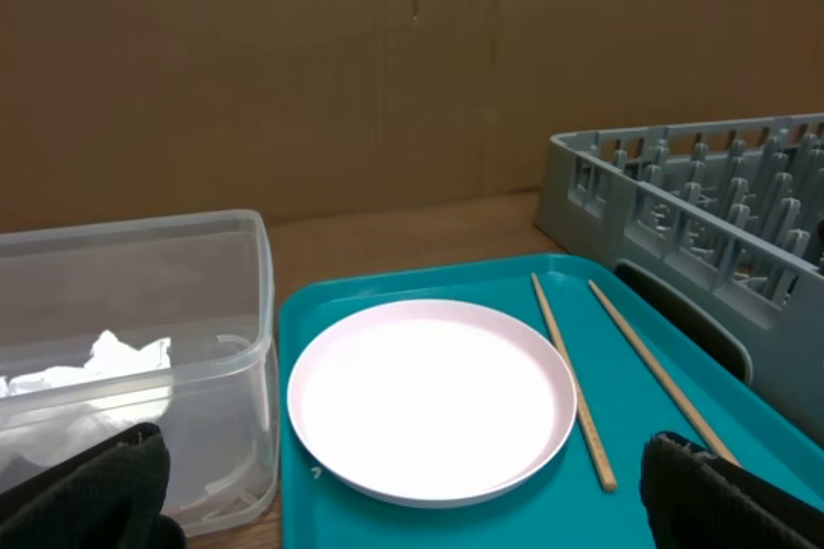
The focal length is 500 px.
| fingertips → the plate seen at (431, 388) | 25.3 centimetres |
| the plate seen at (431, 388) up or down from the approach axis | down |
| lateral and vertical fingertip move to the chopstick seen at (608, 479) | right 11.4 centimetres, down 15.4 centimetres |
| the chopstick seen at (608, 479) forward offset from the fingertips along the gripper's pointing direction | 12.9 centimetres |
